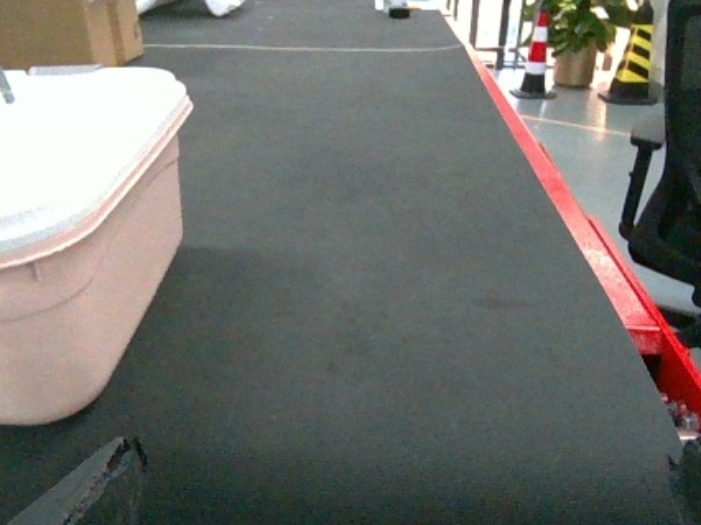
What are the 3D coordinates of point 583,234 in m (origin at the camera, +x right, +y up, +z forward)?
(0.247, 0.029, 0.714)

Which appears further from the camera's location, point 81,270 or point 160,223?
point 160,223

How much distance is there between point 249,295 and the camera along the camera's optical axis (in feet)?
1.93

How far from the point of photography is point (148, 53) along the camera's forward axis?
1.58 meters

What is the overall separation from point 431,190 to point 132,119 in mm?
426

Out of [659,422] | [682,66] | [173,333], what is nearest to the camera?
[659,422]

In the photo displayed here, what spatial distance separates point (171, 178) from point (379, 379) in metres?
0.25

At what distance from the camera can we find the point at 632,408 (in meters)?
0.46

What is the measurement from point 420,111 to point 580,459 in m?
0.81

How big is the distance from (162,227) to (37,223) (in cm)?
20.7

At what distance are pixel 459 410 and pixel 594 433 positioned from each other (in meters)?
0.09

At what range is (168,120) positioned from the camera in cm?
52.8

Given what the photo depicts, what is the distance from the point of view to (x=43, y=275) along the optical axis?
36.1cm

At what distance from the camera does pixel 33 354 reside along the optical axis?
0.39 meters

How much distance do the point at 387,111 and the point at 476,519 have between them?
843mm

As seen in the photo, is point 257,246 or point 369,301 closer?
point 369,301

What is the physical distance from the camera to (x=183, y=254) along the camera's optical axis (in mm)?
660

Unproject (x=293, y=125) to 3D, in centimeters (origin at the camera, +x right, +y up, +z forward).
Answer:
(-9.1, 21.2, 105.8)

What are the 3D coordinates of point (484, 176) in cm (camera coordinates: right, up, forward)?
(17.1, 10.8, 86.7)

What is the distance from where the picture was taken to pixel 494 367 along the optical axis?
1.630ft

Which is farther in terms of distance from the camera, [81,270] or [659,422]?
[659,422]

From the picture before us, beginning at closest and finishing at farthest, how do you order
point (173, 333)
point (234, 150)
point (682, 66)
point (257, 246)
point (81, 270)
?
1. point (81, 270)
2. point (173, 333)
3. point (257, 246)
4. point (234, 150)
5. point (682, 66)

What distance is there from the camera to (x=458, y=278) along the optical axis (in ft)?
2.03
